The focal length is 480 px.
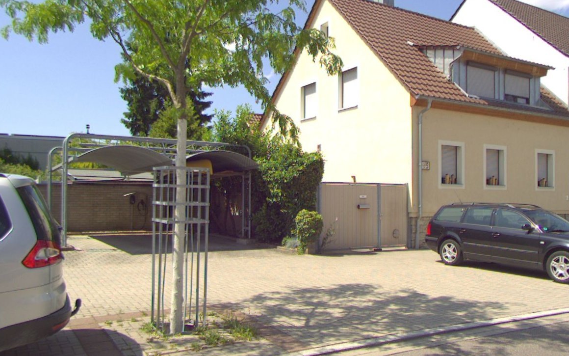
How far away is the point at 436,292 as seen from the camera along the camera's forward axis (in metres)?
8.00

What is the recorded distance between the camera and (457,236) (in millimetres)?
11577

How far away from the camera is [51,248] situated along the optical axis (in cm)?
429

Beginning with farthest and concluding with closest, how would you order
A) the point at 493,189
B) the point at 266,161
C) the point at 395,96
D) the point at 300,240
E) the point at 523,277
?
the point at 493,189, the point at 395,96, the point at 266,161, the point at 300,240, the point at 523,277

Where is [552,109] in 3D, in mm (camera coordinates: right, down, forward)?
(10824, -2651, 19883)

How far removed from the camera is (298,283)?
8.43m

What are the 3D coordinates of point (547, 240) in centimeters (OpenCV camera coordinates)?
(521, 119, 965)

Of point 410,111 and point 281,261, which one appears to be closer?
point 281,261

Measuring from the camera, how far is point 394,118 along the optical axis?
16546 mm

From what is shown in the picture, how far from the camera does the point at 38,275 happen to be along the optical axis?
13.7ft

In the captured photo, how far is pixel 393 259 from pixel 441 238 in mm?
1258

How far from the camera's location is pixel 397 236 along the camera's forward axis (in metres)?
15.8

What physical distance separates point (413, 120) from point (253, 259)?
310 inches

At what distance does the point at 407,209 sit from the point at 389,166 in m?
1.61

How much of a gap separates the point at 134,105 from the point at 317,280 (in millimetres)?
38710

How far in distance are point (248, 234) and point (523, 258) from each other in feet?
29.9

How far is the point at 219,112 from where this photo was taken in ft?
51.7

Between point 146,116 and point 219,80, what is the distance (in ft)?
131

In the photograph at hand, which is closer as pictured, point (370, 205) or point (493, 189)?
point (370, 205)

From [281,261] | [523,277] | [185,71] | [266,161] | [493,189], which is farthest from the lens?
[493,189]

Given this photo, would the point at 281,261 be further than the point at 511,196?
No

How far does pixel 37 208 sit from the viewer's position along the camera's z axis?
4332mm

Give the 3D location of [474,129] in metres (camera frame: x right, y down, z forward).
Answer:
(6.87, -1.66, 17.70)
